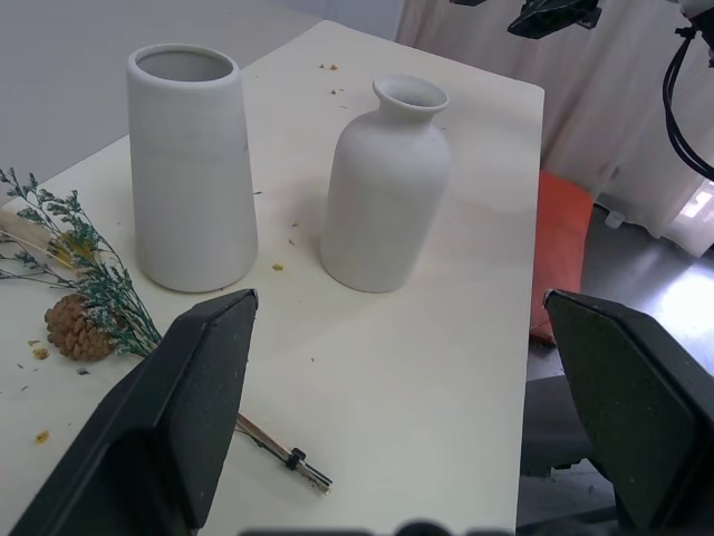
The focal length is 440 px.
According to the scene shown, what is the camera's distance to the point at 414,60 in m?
0.69

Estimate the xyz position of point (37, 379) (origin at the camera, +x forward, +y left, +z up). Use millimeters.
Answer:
(233, 173, -58)

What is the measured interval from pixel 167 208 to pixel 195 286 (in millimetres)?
60

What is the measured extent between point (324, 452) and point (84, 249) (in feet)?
0.61

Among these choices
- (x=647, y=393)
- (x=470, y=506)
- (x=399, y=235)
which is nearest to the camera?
(x=647, y=393)

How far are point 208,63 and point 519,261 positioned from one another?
277 mm

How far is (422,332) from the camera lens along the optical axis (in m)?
0.30

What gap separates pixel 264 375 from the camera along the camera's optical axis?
0.845ft

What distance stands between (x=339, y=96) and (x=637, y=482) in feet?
1.76

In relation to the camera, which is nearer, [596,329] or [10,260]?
[596,329]

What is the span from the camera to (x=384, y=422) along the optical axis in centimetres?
24.9

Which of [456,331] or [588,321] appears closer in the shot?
[588,321]

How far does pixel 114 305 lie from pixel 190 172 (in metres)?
0.09

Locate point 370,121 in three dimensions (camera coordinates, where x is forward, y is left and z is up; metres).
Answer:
(0.259, -0.007, 0.089)

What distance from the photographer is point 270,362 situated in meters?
0.27

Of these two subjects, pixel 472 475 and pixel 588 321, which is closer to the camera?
pixel 588 321

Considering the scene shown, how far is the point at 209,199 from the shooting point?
0.25 meters

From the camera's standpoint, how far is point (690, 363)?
6.7cm

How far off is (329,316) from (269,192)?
0.14 m

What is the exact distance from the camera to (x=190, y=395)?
0.07 m

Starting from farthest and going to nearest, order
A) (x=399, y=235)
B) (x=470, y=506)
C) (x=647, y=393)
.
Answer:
1. (x=399, y=235)
2. (x=470, y=506)
3. (x=647, y=393)

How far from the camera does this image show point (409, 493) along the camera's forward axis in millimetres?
224

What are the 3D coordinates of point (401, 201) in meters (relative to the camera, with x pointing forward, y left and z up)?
(0.269, -0.026, 0.043)
